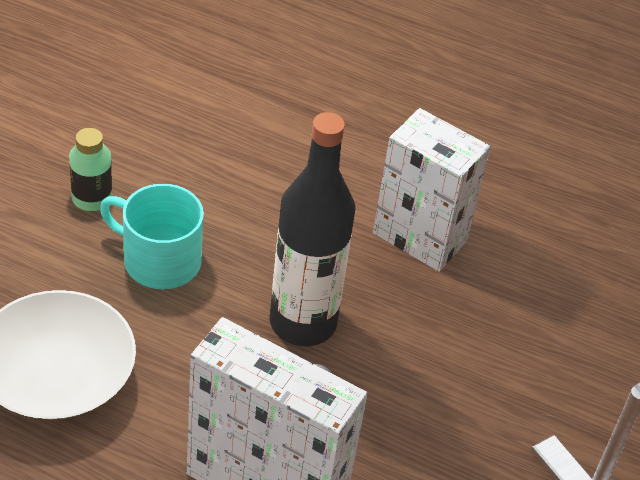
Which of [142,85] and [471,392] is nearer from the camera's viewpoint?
[471,392]

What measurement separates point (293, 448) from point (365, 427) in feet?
0.680

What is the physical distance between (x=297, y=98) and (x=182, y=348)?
0.428m

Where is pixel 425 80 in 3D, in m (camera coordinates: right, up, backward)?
(0.139, 0.210, -1.830)

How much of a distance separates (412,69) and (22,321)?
650mm

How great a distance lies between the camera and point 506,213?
1.682 m

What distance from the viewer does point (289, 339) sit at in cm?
151.6

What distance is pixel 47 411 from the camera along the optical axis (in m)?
1.421

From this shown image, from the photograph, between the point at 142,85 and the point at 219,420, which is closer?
the point at 219,420

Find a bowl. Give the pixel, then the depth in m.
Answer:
(62, 354), 1.479 m

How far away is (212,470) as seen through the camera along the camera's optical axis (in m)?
1.366

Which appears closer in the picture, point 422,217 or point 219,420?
point 219,420

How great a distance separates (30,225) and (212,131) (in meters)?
0.266

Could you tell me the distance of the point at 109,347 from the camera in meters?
1.479

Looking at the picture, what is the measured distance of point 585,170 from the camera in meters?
1.744

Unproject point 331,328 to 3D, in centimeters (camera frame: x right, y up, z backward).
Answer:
(1.3, -9.7, -152.0)

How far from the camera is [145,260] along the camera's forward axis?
152.4 cm

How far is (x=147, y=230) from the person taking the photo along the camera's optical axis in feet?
5.251
